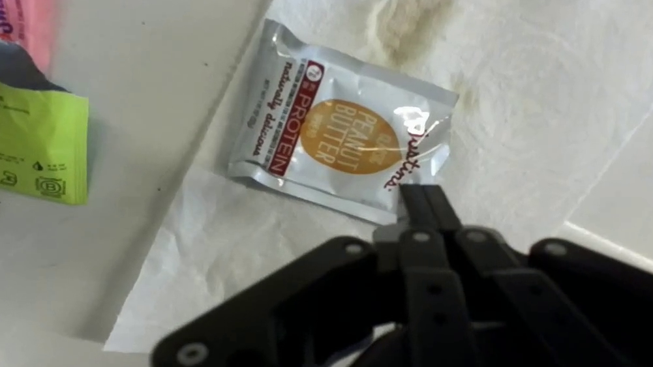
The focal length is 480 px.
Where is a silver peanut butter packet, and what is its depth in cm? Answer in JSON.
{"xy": [346, 135], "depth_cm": 21.5}
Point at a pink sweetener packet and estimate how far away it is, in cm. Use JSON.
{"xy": [32, 7], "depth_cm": 19.1}
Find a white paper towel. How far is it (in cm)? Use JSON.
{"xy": [564, 79], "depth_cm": 22.9}
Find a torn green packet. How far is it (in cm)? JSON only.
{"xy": [32, 138], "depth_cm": 19.1}
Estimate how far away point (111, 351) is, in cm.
24.3
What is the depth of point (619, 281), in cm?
10.7
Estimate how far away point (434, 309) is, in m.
0.092
